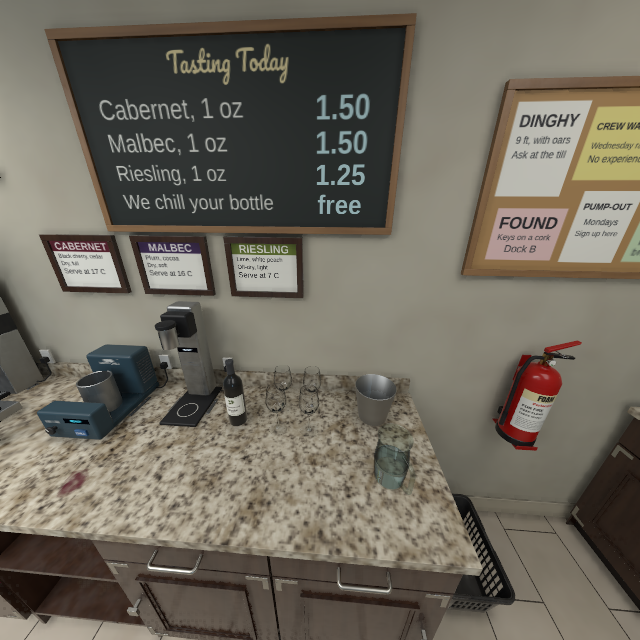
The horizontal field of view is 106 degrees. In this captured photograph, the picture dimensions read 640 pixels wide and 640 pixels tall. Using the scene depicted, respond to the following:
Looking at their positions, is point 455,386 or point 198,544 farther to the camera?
point 455,386

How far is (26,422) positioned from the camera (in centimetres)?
101.5

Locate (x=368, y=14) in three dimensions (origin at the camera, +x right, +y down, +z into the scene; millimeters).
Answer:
(144, -905, 710)

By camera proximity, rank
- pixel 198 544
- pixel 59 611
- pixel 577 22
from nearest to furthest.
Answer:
pixel 198 544, pixel 577 22, pixel 59 611

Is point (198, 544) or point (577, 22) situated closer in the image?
point (198, 544)

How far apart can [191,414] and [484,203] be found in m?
1.427

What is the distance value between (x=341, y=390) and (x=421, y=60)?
4.176 feet

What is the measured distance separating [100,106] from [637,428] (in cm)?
258.7

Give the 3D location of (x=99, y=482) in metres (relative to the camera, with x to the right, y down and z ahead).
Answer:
(-0.725, 0.534, 0.788)

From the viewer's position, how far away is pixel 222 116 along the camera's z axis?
0.819 metres

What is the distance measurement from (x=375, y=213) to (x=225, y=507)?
3.608ft

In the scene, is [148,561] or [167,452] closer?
[148,561]

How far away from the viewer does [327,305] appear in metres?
1.071

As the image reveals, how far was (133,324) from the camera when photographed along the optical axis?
3.863ft

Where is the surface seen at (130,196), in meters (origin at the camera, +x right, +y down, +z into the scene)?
(-0.741, -0.483, 0.938)

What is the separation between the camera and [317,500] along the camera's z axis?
742 millimetres

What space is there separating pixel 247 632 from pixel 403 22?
7.008ft

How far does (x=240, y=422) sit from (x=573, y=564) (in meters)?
1.936

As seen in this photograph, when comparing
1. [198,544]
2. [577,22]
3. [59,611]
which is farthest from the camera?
[59,611]

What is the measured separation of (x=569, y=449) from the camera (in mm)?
1295

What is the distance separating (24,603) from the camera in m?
1.010

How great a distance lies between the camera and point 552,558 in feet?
4.305

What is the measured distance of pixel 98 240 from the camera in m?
1.004
